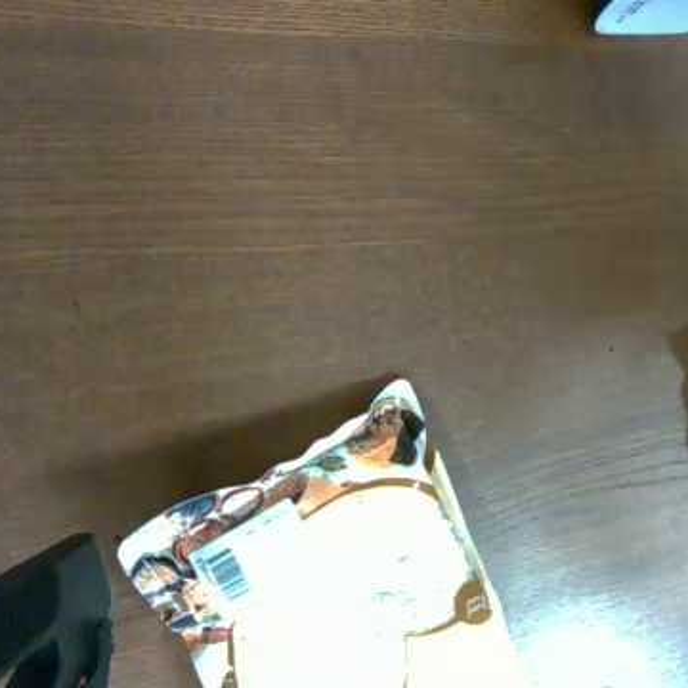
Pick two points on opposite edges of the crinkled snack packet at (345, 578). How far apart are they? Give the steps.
True size ~ 14.2 cm
Endpoints: (187, 642), (465, 530)
Size in pixels = sqrt((465 - 187)**2 + (642 - 530)**2) = 300 px
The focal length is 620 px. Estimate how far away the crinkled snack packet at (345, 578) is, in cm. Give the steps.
Distance = focal length * true size / size in pixels = 620 * 14.2 / 300 = 29.3 cm
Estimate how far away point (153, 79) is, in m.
0.282
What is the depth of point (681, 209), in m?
0.390
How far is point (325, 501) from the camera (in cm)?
29.1
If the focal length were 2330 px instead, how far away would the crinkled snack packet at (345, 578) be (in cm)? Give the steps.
Distance = focal length * true size / size in pixels = 2330 * 14.2 / 300 = 110.3 cm
